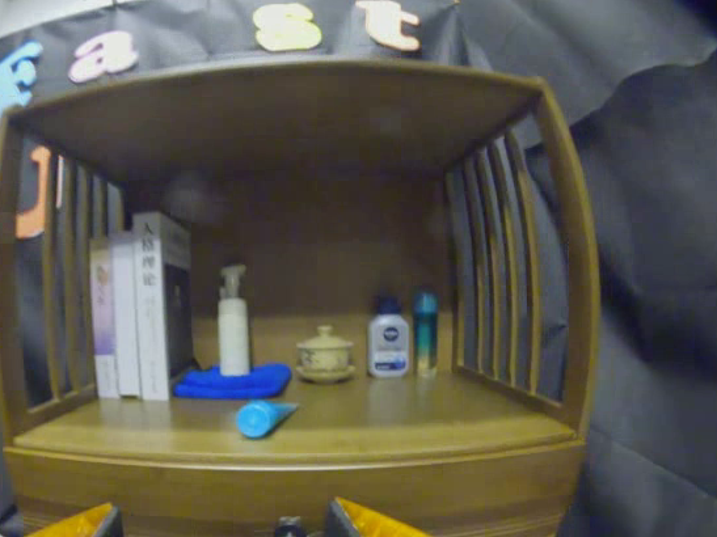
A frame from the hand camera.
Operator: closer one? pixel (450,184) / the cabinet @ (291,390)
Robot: It looks like the cabinet @ (291,390) is nearer.
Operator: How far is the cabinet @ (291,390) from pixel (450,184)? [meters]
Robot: Around 0.446 meters.
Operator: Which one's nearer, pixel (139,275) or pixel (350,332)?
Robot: Pixel (139,275).
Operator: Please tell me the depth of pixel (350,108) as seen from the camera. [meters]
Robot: It's roughly 0.444 meters from the lens.
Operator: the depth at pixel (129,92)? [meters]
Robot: 0.334 meters from the camera.
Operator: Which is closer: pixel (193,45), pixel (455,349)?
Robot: Pixel (455,349) is closest.
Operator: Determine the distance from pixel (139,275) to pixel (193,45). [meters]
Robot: Just about 0.902 meters.
